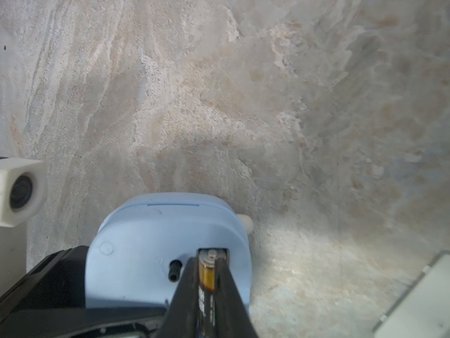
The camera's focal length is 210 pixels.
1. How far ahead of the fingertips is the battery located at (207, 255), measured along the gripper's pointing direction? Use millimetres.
The gripper's remaining advance to be level with the battery located at (207, 255) is 8 millimetres.
